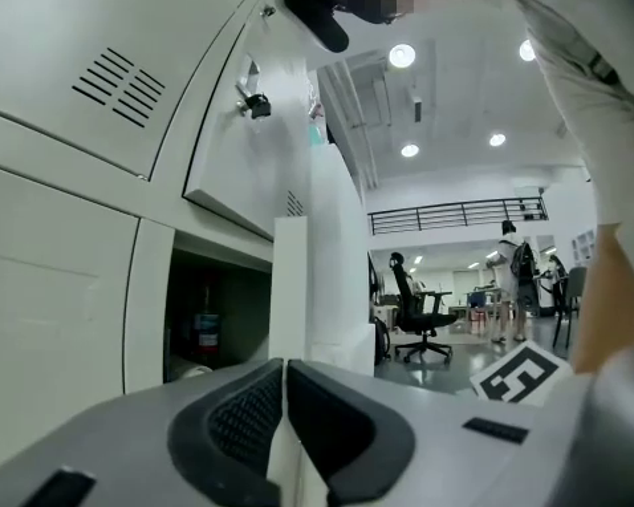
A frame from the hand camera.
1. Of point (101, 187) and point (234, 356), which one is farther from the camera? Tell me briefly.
I'd go with point (234, 356).
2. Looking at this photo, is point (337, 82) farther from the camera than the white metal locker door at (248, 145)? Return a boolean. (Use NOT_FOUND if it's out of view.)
true
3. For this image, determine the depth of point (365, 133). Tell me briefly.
It's about 186.6in away.
